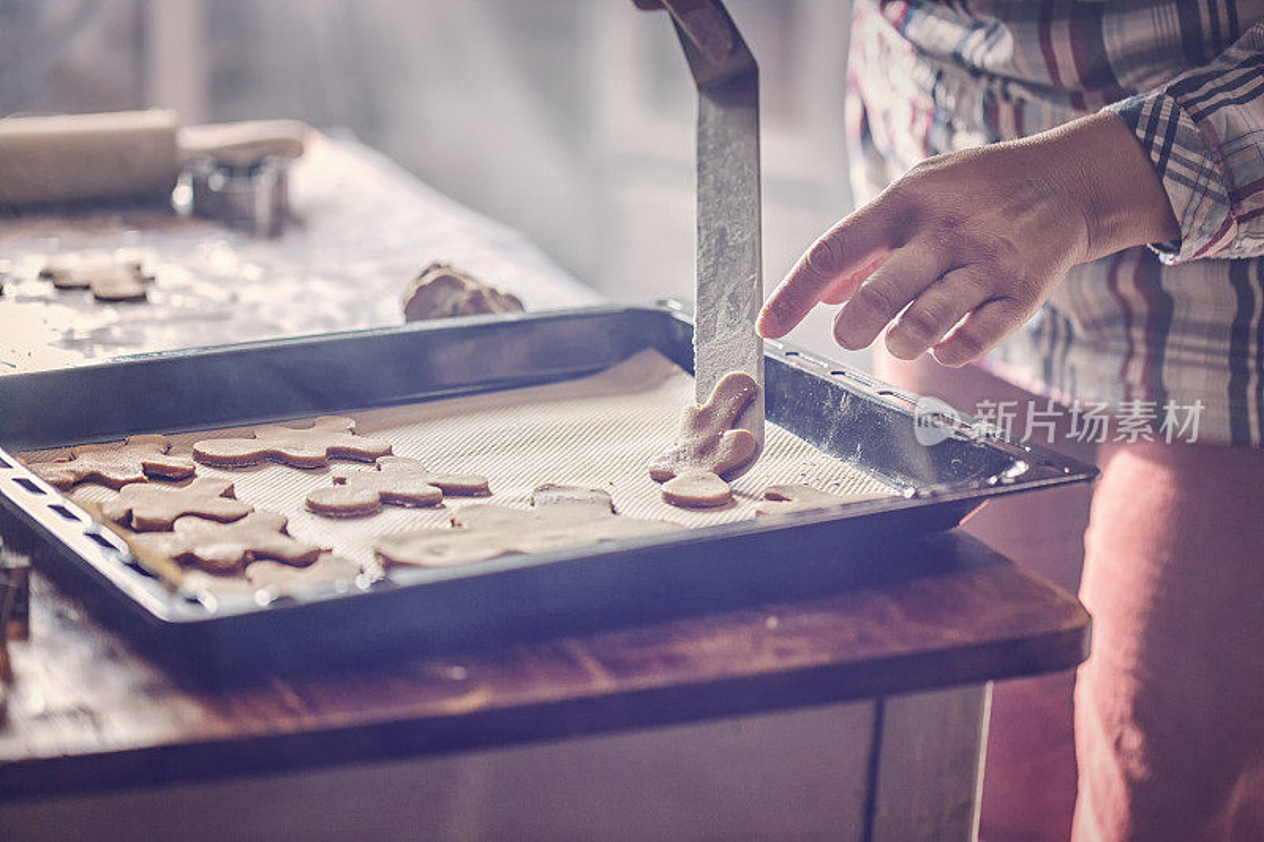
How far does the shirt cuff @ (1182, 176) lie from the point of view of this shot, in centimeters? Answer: Roughly 98.4 cm.
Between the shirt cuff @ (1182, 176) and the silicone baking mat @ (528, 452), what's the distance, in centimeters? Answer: Roughly 34.8 cm.
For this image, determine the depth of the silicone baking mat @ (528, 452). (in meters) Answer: Roughly 1.056 m.
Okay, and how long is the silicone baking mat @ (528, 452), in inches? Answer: Roughly 17.5 in.
